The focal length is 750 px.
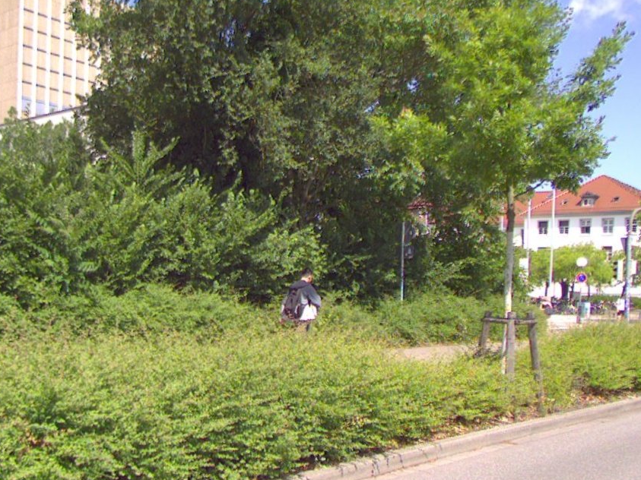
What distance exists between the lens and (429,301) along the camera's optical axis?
20719 millimetres

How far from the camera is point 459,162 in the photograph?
10.5 metres

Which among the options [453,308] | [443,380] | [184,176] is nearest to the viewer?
[443,380]

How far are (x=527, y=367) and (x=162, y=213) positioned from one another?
7188 millimetres

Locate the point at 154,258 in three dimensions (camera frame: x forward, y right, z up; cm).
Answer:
(1532, -342, -35)

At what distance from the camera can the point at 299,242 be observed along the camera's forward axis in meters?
17.9

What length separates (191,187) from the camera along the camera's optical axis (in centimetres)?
1545

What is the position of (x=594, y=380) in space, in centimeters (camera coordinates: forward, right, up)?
(1153, 375, -192)

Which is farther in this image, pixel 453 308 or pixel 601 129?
pixel 453 308

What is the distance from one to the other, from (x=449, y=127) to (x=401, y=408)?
17.1 ft

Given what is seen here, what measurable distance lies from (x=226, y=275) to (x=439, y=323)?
7315mm

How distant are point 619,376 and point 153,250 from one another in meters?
7.94

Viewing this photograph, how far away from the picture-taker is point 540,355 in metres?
10.7

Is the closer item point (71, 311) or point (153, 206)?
point (71, 311)

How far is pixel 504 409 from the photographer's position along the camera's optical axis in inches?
363

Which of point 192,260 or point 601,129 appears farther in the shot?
point 192,260

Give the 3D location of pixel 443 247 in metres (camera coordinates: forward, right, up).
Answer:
(21.97, 3.27, -0.23)

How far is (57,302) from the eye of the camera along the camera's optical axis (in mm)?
11390

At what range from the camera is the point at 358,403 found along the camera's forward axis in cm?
649

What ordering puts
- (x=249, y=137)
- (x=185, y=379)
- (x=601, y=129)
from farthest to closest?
(x=249, y=137) → (x=601, y=129) → (x=185, y=379)

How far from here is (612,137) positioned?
10.2 m

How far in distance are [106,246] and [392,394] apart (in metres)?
7.64

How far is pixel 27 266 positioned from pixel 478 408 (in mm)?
7240
